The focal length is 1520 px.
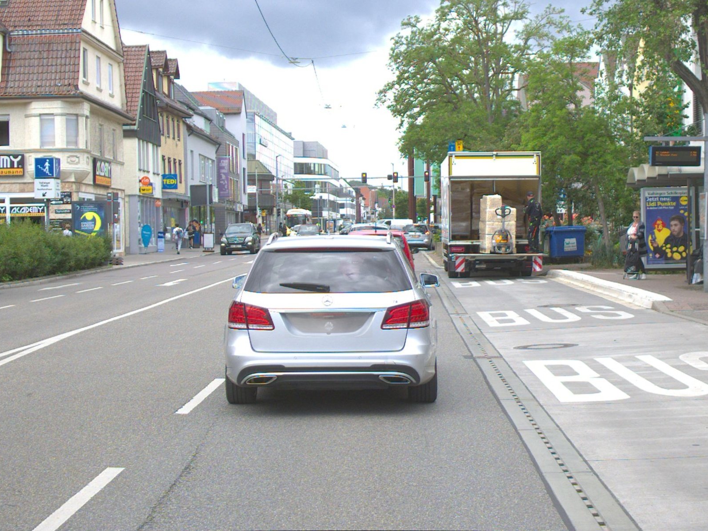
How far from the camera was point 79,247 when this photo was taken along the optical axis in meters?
49.4

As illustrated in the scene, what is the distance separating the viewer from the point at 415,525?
26.2 feet

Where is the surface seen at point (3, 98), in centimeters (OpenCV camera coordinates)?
(-1504, -715, 6505)

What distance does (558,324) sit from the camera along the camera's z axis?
22.6 metres

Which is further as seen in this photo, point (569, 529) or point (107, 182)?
point (107, 182)

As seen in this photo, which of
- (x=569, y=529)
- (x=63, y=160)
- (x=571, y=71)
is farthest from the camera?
(x=63, y=160)

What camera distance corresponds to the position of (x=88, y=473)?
9535 mm

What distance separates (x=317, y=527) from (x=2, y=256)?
3569 cm

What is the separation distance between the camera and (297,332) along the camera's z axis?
39.1ft

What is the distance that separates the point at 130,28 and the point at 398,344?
66.0 metres

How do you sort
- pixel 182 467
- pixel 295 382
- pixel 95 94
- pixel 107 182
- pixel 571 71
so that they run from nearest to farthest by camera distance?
pixel 182 467
pixel 295 382
pixel 571 71
pixel 95 94
pixel 107 182

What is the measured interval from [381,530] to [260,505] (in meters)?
0.90

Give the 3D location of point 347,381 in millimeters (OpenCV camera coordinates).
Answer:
(-49, 900, 11818)

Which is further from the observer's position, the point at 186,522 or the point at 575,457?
the point at 575,457

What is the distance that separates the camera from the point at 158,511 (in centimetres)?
828

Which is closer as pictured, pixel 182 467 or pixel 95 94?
pixel 182 467

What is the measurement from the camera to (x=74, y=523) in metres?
7.90

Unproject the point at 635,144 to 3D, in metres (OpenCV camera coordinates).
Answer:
(8.62, -3.70, 46.46)

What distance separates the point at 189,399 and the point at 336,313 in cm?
231

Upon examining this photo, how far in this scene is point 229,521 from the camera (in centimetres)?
800

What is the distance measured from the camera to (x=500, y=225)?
1581 inches

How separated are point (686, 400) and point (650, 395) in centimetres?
48

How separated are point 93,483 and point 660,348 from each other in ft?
32.7
